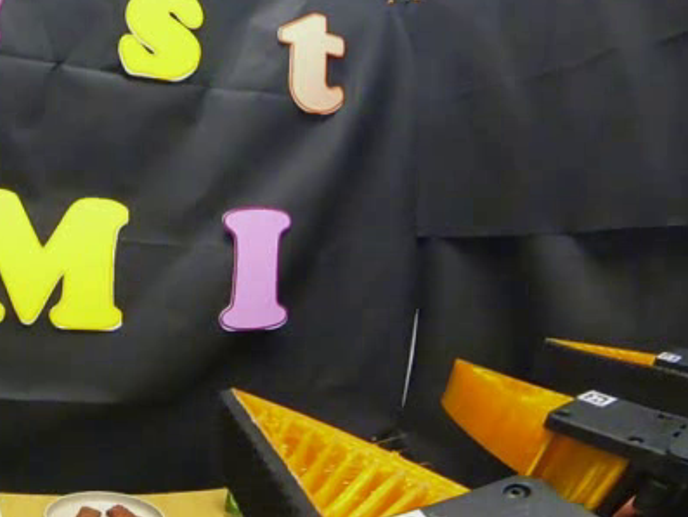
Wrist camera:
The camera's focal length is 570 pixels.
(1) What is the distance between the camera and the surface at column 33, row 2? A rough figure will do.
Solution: The estimated depth of the surface at column 33, row 2 from the camera is 83cm.
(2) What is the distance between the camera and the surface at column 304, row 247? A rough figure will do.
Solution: The estimated depth of the surface at column 304, row 247 from the camera is 117cm.
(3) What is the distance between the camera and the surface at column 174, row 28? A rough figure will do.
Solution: The estimated depth of the surface at column 174, row 28 from the camera is 101cm.
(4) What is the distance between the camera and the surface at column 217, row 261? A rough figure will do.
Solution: The estimated depth of the surface at column 217, row 261 from the camera is 107cm.
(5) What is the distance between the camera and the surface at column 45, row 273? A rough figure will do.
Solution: The estimated depth of the surface at column 45, row 273 from the camera is 88cm.
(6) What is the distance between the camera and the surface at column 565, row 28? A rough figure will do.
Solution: The estimated depth of the surface at column 565, row 28 from the camera is 106cm.
